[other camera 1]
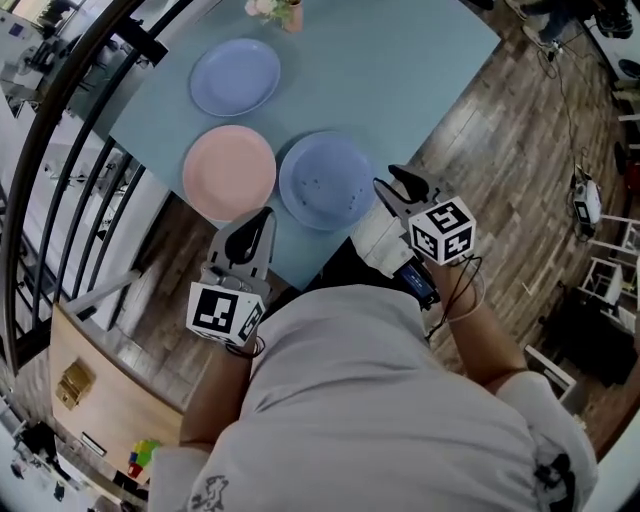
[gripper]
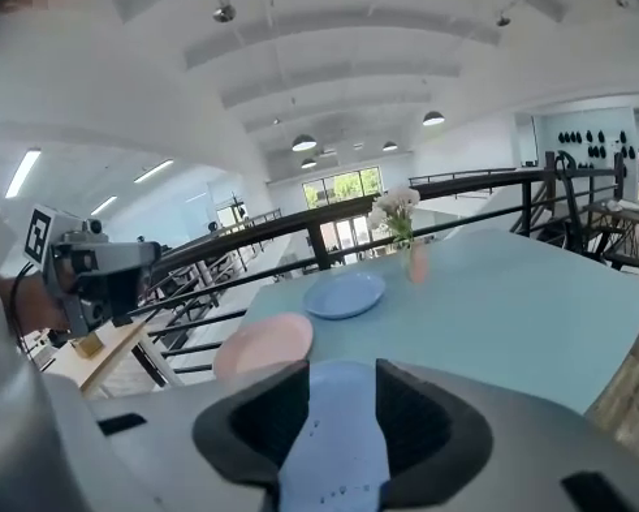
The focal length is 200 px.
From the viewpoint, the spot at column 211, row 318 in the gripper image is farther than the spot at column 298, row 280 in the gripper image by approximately 23.5 centimeters.
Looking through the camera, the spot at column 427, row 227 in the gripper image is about 93.3 centimeters away.
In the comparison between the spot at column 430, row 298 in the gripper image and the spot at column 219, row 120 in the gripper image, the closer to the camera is the spot at column 430, row 298 in the gripper image.
